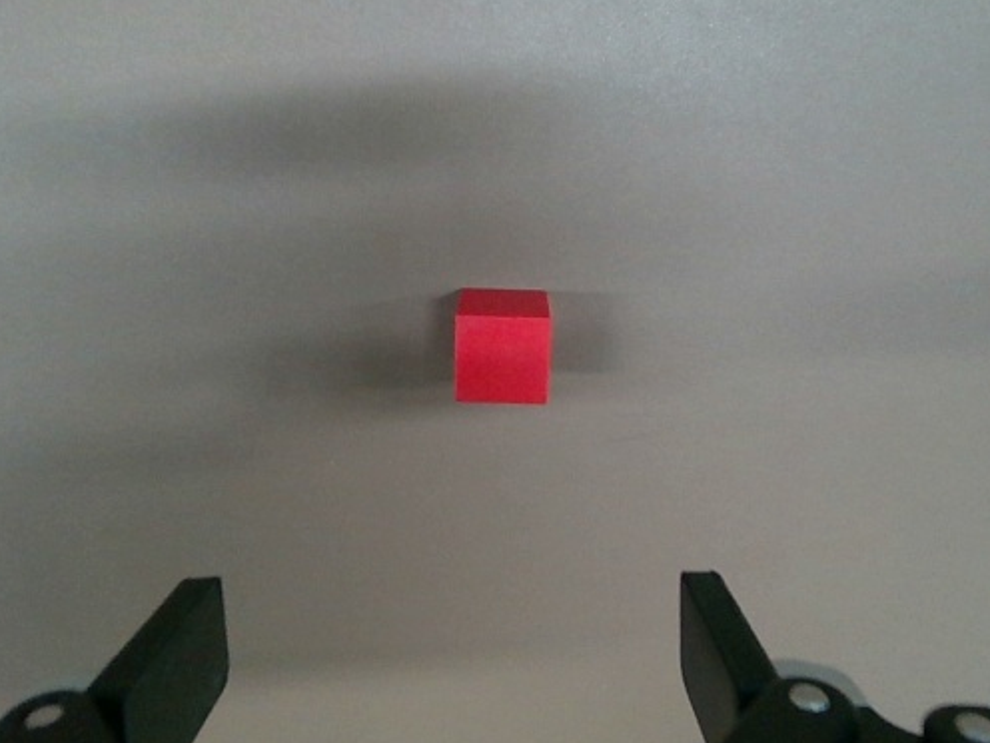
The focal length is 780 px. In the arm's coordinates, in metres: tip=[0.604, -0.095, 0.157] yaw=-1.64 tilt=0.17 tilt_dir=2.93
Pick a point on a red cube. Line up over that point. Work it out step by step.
Red cube: pixel (503, 324)
Going straight down, the gripper lands at: (481, 367)
Error right in the image: about 0.009 m
Error up in the image: about 0.017 m
Image right, in the arm's axes = (cos(yaw), sin(yaw)) = (cos(-1.64), sin(-1.64)) = (-0.069, -0.998)
Image up, in the arm's axes = (-sin(yaw), cos(yaw)) = (0.998, -0.069)
Move = error right * image right + error up * image up = 0.009 * (-0.069, -0.998) + 0.017 * (0.998, -0.069) = (0.016, -0.010) m
Target = tip + move = (0.604, -0.095) + (0.016, -0.010) = (0.620, -0.105) m
Distance to move = sqrt(0.016^2 + (-0.010)^2) = 0.019 m
Lined up before moving (within 0.02 m)? 0.019 < 0.02, so yes
